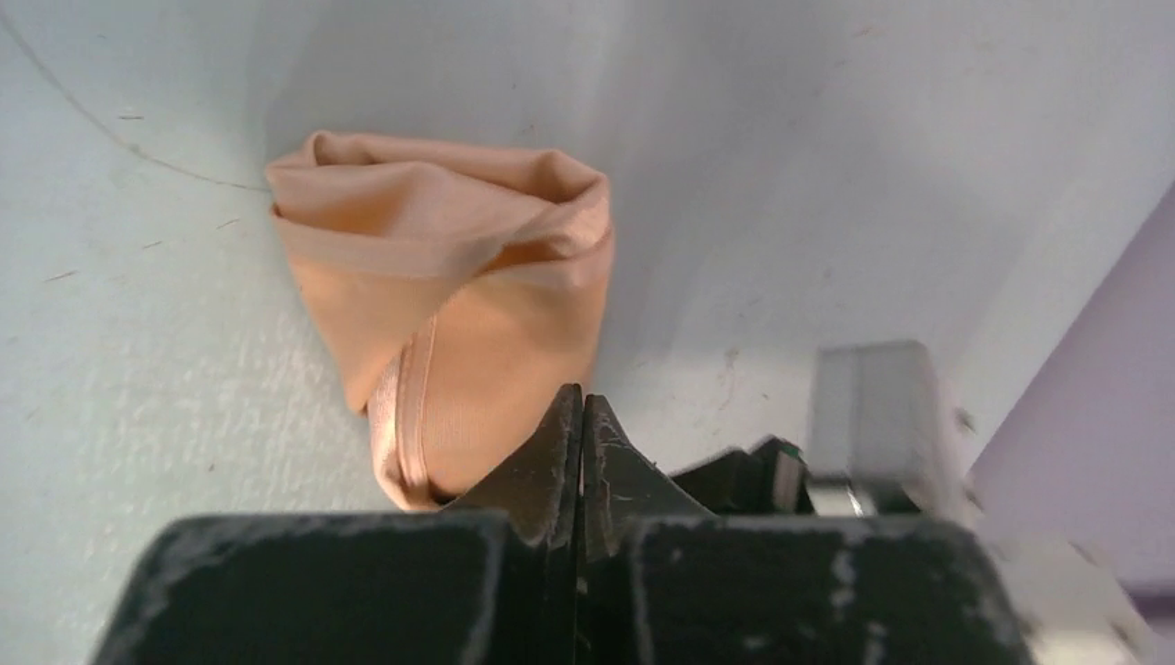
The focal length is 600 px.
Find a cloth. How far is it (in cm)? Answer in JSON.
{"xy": [446, 236], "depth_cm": 13.9}
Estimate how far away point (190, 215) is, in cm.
13.9
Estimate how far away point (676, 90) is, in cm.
20.2
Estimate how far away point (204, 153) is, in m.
0.135
